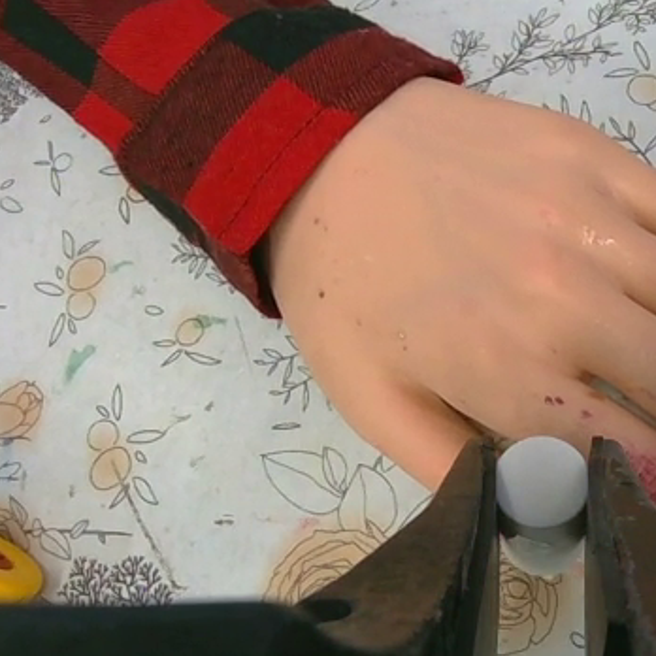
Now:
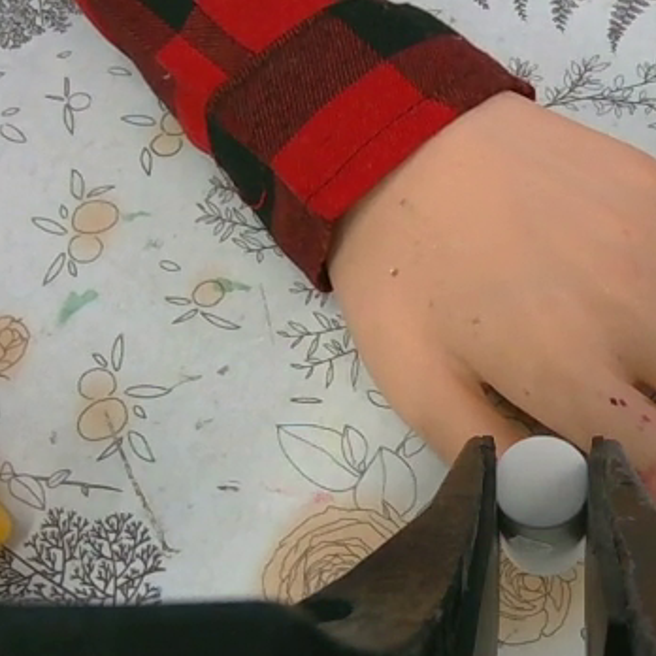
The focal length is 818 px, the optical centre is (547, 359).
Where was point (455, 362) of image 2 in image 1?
[397, 376]
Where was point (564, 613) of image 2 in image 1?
[552, 619]
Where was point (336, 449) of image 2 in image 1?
[318, 472]
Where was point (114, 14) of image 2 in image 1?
[37, 81]
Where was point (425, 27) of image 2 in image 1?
[326, 27]
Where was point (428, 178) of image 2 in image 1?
[336, 191]
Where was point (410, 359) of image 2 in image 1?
[353, 379]
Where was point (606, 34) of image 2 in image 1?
out of view
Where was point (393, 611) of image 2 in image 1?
on the gripper
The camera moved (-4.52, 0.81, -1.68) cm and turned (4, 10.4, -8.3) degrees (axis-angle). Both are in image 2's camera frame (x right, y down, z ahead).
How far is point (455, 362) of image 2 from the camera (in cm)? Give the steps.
In image 1: (397, 376)
Lens distortion: small
With the camera's turn undone = (397, 376) rotated by (-4, -10.4, 8.3) degrees = (231, 401)
Shift in x = 231 - 455 = -224 px
Pixels from centre = 231 - 547 = -316 px
Depth = (focal length × move right - pixels from centre × move ahead) / shift = (818 × (-4.52) - (-316) × (-1.68)) / (-224) = (-3697.36 - 530.88) / (-224) = -4228.24 / (-224) = 18.9 cm
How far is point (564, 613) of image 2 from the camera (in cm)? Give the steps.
In image 1: (552, 619)
Lens distortion: small
With the camera's turn undone = (552, 619) rotated by (-4, -10.4, 8.3) degrees = (357, 676)
Shift in x = 357 - 564 = -207 px
Pixels from centre = 357 - 547 = -190 px
Depth = (focal length × move right - pixels from centre × move ahead) / shift = (818 × (-4.52) - (-190) × (-1.68)) / (-207) = (-3697.36 - 319.2) / (-207) = -4016.56 / (-207) = 19.4 cm
